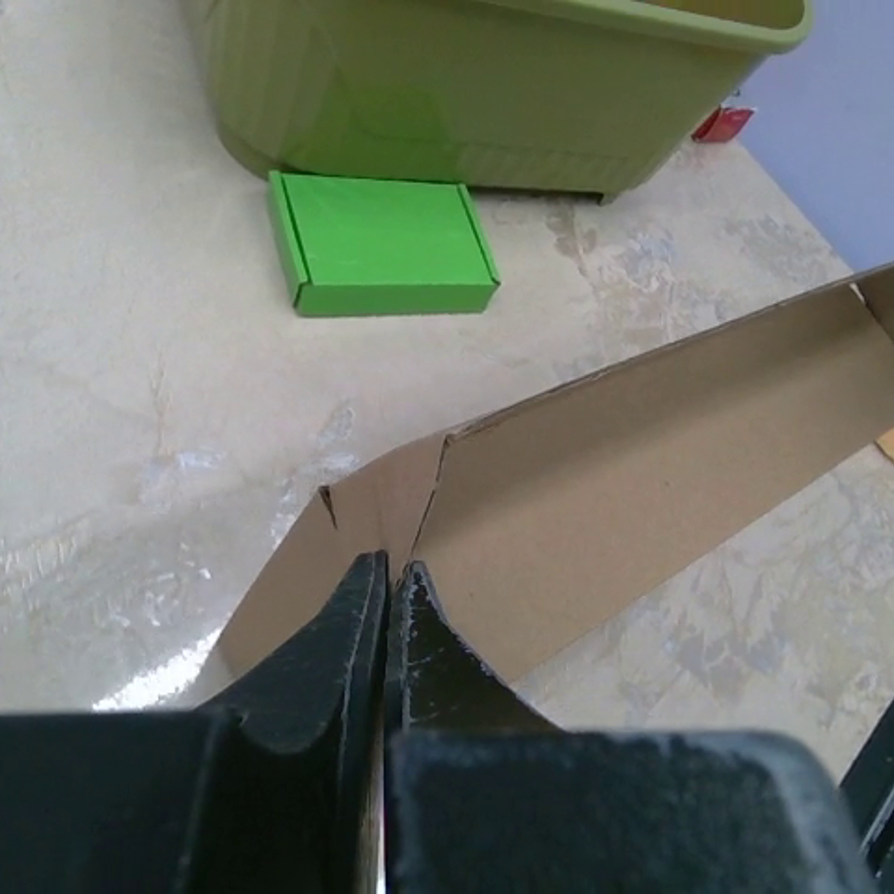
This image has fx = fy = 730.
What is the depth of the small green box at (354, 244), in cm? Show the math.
Actual size ≈ 13.0 cm
Opposite edges: (278, 244), (485, 244)
Size in pixels = 485 - 278 = 207 px
Distance from the camera = focal length · actual size / size in pixels = 730 · 13.0 / 207 = 45.8 cm
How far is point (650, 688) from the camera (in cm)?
39.7
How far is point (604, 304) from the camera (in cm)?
51.9
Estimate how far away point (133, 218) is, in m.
0.401
